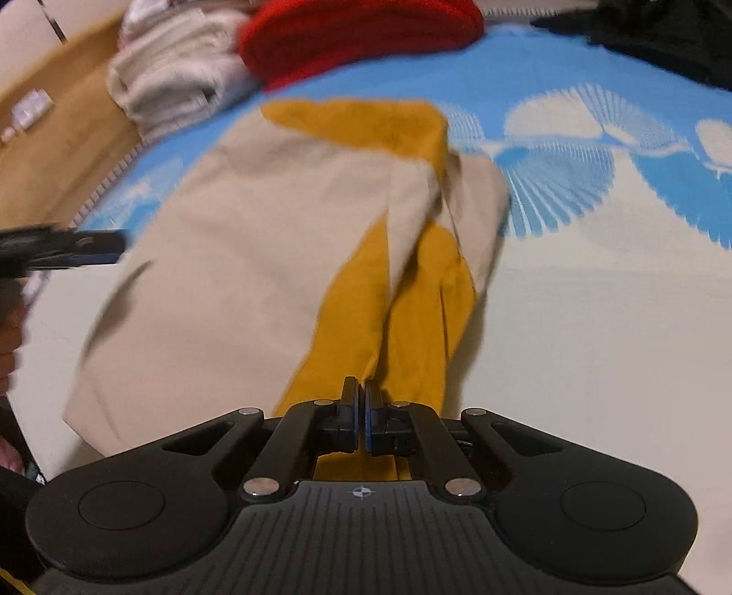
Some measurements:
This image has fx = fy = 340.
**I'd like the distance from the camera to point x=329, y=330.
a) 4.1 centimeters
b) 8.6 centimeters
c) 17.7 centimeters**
c

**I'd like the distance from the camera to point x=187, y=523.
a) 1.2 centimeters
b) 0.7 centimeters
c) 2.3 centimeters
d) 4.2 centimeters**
d

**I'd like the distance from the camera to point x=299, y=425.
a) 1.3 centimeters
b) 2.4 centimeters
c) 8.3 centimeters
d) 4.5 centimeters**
c

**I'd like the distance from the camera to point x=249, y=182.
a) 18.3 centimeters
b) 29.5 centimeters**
b

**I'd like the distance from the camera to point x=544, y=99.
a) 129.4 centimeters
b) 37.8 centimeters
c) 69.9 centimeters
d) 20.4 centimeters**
b

